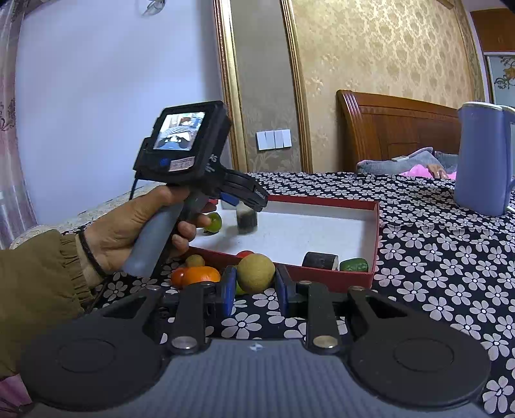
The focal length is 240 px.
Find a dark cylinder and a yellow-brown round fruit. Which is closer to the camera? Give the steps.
Dark cylinder: at (320, 260), depth ≈ 24.4 cm
Yellow-brown round fruit: at (256, 272), depth ≈ 13.0 cm
Comparison: 13.0 < 24.4
Closer: yellow-brown round fruit
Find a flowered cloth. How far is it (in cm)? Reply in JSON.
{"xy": [435, 257], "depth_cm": 25.0}
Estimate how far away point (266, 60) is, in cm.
101.6
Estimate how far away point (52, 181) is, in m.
0.836
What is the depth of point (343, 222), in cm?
37.8
